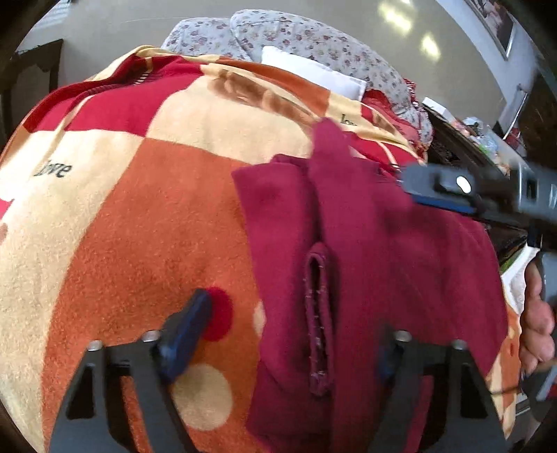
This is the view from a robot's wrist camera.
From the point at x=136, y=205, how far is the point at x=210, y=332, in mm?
90
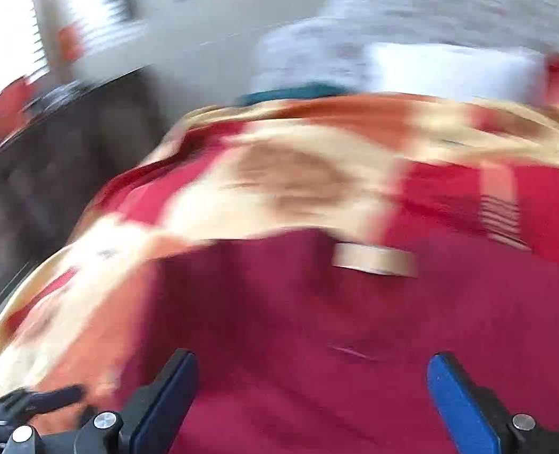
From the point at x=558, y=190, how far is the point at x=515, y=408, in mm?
263
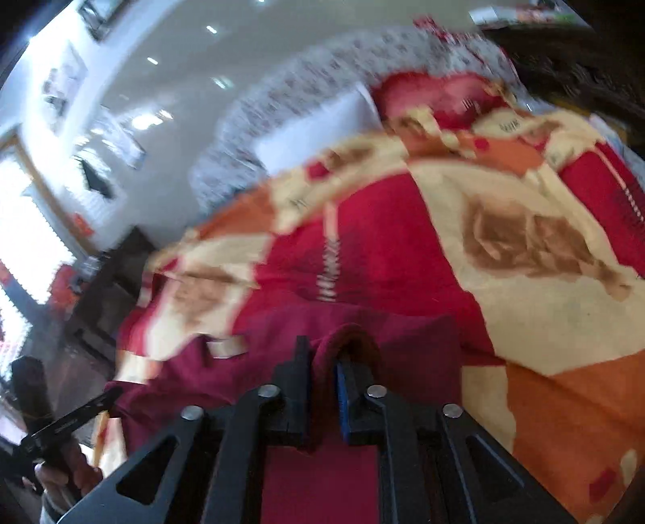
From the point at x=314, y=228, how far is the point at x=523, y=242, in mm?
279
